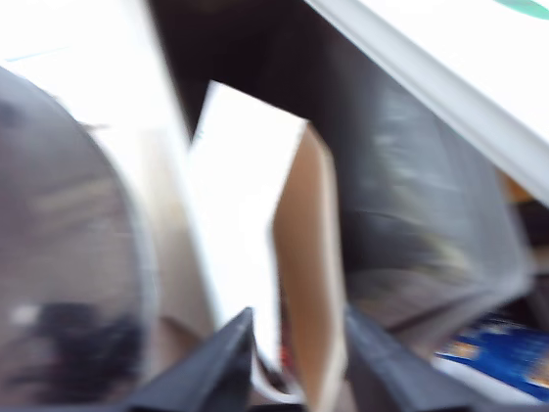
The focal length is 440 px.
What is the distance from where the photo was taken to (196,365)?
0.09 meters

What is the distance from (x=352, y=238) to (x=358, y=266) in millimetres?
42

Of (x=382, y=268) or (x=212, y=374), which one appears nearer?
(x=212, y=374)

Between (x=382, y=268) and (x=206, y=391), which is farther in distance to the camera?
(x=382, y=268)

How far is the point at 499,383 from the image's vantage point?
0.94 m

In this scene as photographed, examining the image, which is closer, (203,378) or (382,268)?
(203,378)

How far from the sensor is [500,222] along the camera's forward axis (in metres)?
0.36

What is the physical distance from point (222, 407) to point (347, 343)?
0.128ft

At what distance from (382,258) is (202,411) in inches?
14.40

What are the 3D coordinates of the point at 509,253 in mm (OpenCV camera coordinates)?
(190, 39, 354)

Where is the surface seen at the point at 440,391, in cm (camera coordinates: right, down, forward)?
(3.1, 3.4, 8.0)

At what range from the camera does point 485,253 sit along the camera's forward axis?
0.35 metres

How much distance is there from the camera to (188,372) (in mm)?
90

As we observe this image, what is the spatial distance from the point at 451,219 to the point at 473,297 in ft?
0.22

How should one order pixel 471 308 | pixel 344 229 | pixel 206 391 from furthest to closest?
pixel 344 229 → pixel 471 308 → pixel 206 391

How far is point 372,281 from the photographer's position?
0.40 m

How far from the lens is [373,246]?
442mm

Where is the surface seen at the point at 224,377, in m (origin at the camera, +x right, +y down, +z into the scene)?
(-0.011, 0.037, 0.096)

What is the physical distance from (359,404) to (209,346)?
0.04 m

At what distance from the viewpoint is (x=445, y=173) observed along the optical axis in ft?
1.18

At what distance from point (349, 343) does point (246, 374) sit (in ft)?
0.09

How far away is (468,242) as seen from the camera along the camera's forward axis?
354 mm

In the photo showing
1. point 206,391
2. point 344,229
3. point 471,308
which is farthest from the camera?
point 344,229
